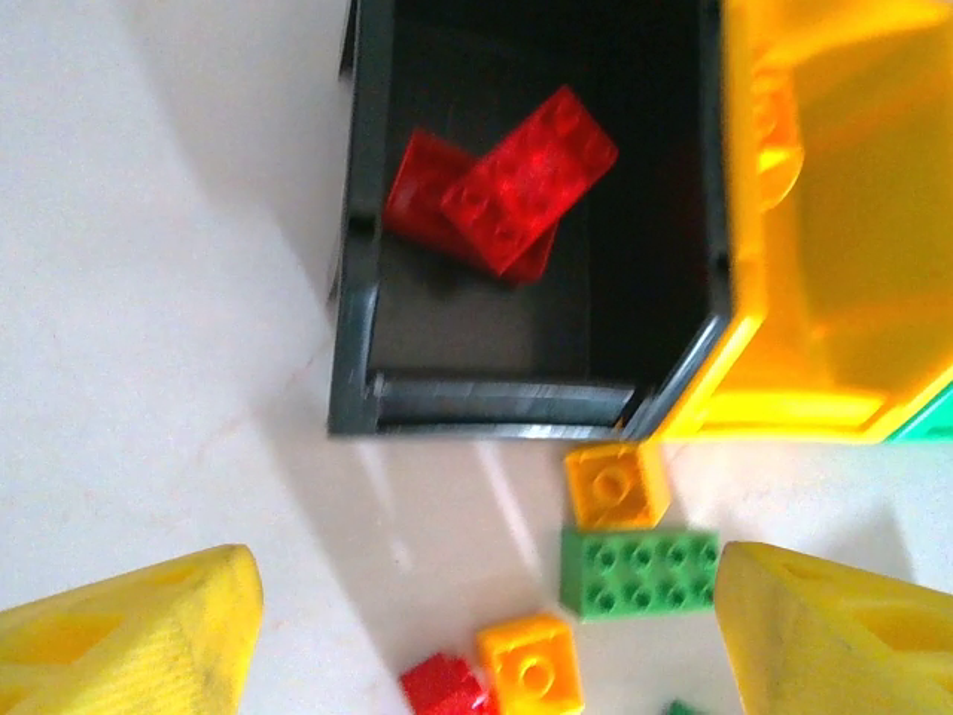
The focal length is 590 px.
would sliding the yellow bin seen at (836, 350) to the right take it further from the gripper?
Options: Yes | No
Yes
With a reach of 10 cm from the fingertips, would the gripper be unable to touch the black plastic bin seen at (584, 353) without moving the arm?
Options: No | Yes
Yes
